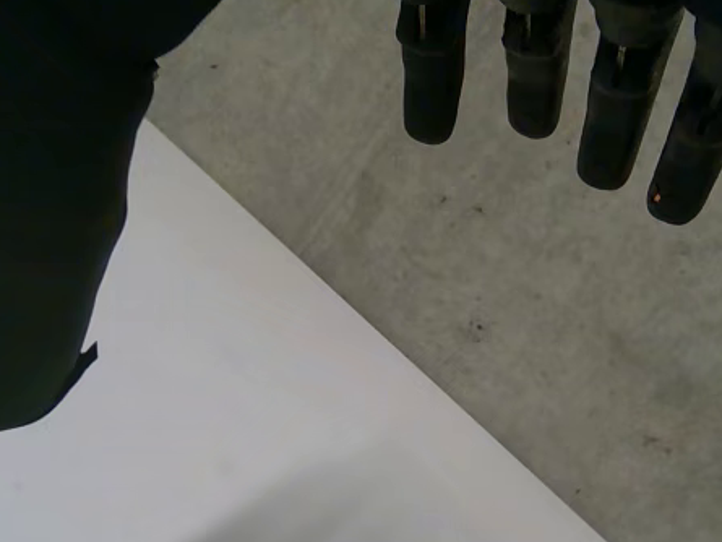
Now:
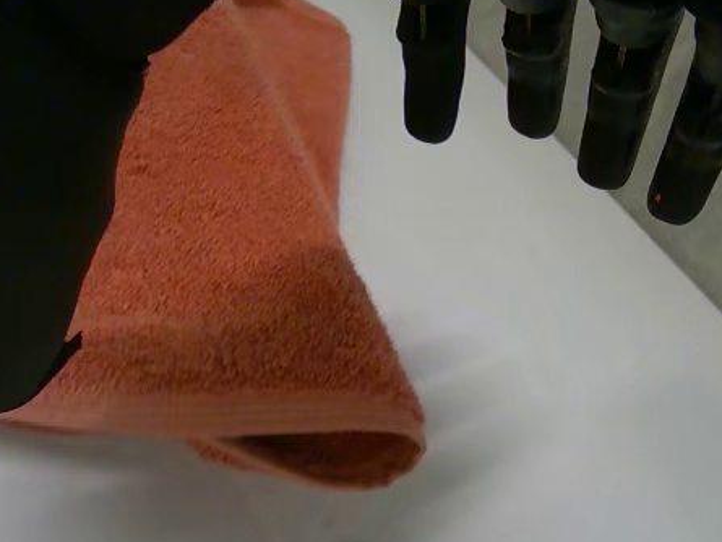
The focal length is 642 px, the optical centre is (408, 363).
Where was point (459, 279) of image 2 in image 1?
[133, 386]
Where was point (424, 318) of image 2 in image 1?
[84, 431]
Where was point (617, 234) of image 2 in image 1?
[324, 317]
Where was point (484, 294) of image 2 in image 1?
[160, 396]
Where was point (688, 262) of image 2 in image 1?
[396, 335]
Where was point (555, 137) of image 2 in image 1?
[268, 230]
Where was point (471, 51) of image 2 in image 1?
[182, 151]
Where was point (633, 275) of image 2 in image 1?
[337, 354]
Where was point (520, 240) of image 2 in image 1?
[210, 337]
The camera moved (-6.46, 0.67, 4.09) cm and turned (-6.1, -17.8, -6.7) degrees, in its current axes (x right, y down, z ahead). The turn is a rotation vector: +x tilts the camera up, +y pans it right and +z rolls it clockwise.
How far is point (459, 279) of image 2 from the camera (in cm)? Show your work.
Same point in image 1: (133, 386)
Lens distortion: small
Without the rotation = (133, 386) rotated by (6.1, 17.8, 6.7) degrees = (350, 299)
Parallax in x = 350 - 459 = -109 px
Pixels from centre = 350 - 408 = -58 px
Depth = (focal length * move right - pixels from centre * move ahead) / parallax = (642 * (-6.46) - (-58) * 4.09) / (-109) = (-4147.32 - (-237.22)) / (-109) = -3910.1 / (-109) = 35.9 cm
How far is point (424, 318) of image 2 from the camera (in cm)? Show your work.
Same point in image 1: (84, 431)
Lens distortion: small
Without the rotation = (84, 431) rotated by (6.1, 17.8, 6.7) degrees = (306, 335)
Parallax in x = 306 - 424 = -118 px
Pixels from centre = 306 - 408 = -102 px
Depth = (focal length * move right - pixels from centre * move ahead) / parallax = (642 * (-6.46) - (-102) * 4.09) / (-118) = (-4147.32 - (-417.18)) / (-118) = -3730.14 / (-118) = 31.6 cm
